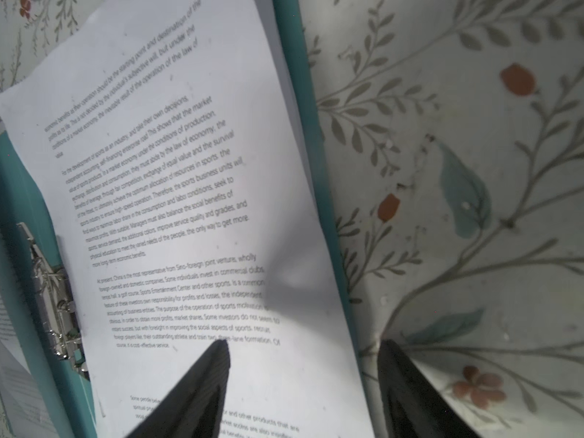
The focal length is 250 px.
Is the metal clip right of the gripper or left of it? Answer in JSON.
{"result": "left"}
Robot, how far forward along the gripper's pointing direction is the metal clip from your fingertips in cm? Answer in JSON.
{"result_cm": 7.0}
